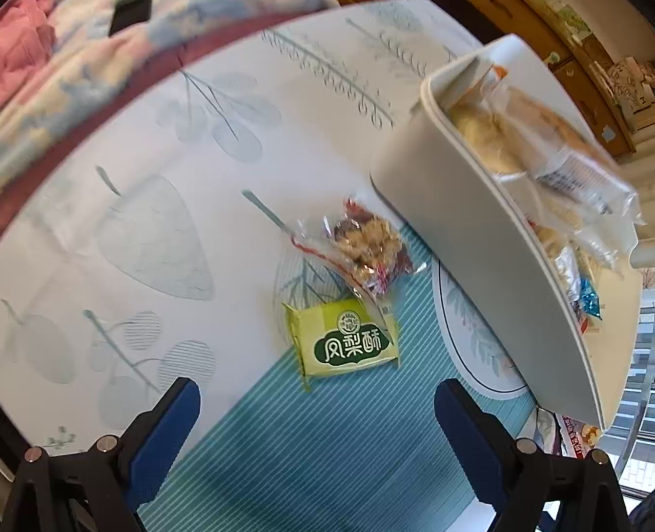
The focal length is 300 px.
Q1. Guess how far point column 223, row 128 is from the lens. Answer in inches. A rough figure will do.
A1. 7 in

Q2. Is the bench located at column 120, row 241 further back in the scene than the bin located at column 477, row 260? Answer yes or no.
A2. no

Q3. i need the depth for point column 511, row 106
Answer in inches. A rough figure will do.
A3. 6 in

Q4. Estimate the camera's range to point column 263, row 481. Answer in inches. A rough figure will do.
A4. 6 in

Q5. Depth to point column 301, row 51, please. Answer in inches. A rough figure will do.
A5. 8 in

